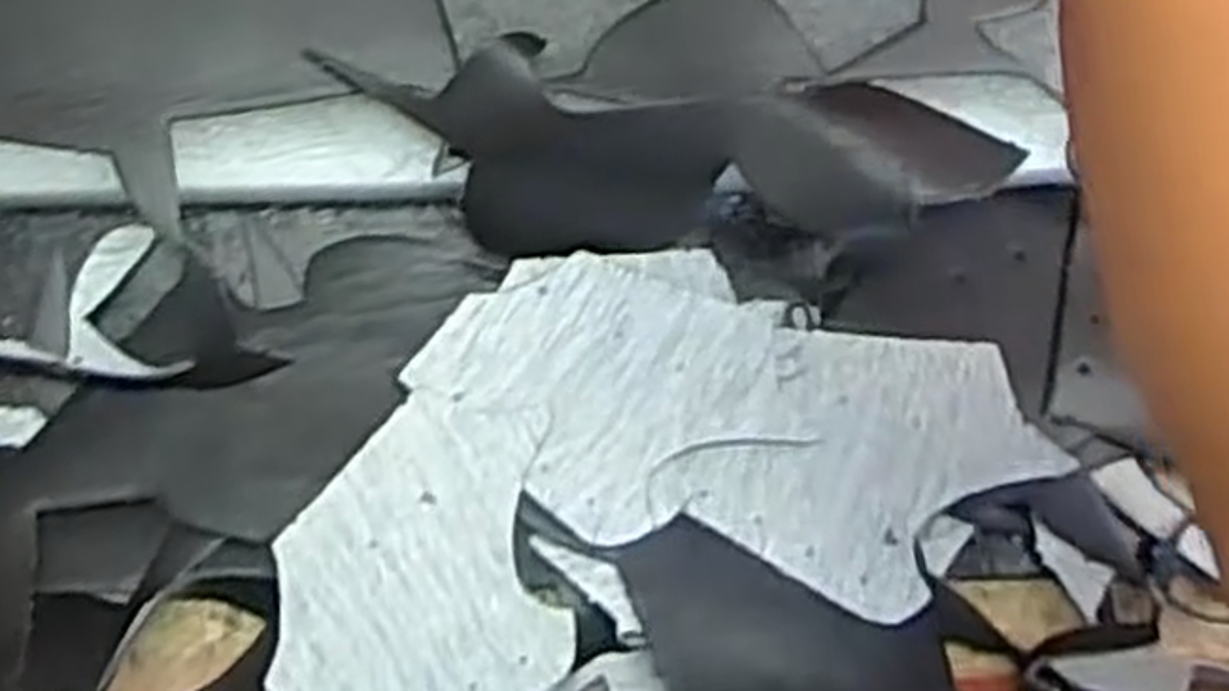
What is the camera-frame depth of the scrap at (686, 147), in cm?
48.7
